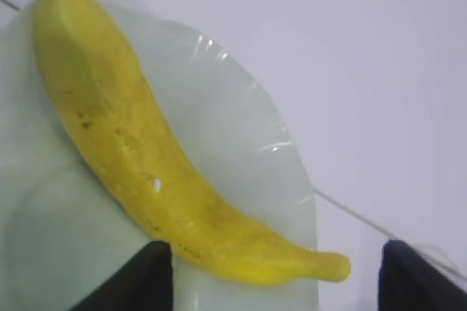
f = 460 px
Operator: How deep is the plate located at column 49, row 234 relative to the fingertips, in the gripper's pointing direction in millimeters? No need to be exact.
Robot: 83 mm
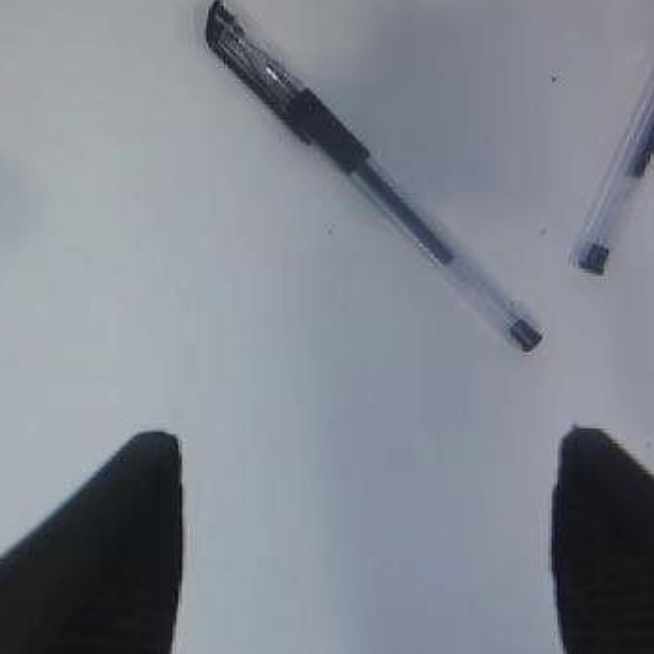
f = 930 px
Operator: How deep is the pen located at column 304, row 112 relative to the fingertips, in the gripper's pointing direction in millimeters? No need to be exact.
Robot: 193 mm
